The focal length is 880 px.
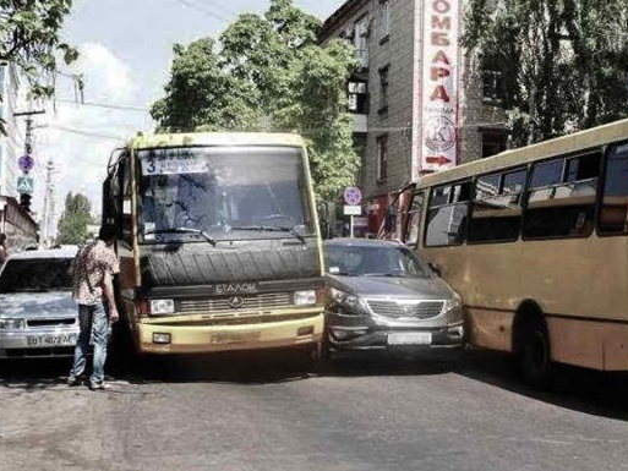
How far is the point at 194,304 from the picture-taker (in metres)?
9.49

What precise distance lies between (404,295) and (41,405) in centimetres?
431

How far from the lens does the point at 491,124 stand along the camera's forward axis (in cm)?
3287

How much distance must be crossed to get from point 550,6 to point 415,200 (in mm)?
14941

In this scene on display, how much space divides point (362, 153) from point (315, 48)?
7315 millimetres

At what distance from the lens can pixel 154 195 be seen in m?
9.87

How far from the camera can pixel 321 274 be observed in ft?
32.5

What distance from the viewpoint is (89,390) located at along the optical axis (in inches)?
365

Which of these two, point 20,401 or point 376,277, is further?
point 376,277

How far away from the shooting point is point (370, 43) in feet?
127

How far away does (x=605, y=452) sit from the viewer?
6382 millimetres

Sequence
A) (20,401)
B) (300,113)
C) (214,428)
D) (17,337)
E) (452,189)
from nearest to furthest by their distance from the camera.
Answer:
1. (214,428)
2. (20,401)
3. (17,337)
4. (452,189)
5. (300,113)

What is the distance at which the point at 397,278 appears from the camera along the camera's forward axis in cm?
1122

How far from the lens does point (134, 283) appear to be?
9.67 meters

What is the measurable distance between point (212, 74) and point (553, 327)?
28.3 metres

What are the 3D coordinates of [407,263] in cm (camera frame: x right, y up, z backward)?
(126, -38, -1193)

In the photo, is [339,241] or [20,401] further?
[339,241]

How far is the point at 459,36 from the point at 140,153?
23.4m

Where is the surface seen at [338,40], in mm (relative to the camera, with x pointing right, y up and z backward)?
(942, 7492, -33816)

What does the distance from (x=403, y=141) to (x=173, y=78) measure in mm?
9975

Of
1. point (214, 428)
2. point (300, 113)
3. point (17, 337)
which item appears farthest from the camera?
point (300, 113)

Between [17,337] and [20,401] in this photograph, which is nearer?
[20,401]

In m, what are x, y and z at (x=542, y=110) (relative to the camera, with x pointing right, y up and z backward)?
(7.19, 3.92, -27.63)
